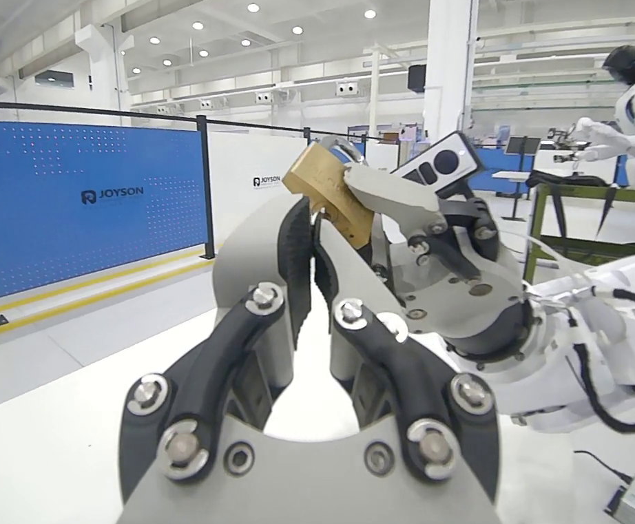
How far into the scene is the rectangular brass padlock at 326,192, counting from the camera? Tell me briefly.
0.14 m, roughly.
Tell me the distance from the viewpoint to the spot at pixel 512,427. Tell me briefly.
Roughly 0.40 m from the viewpoint.
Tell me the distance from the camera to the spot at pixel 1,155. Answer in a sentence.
That's 1.57 m.
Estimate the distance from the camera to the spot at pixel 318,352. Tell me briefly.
0.55 m from the camera.
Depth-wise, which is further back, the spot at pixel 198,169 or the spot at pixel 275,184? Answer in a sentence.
The spot at pixel 275,184 sits farther back.
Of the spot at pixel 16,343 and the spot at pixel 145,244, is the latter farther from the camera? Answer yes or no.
yes
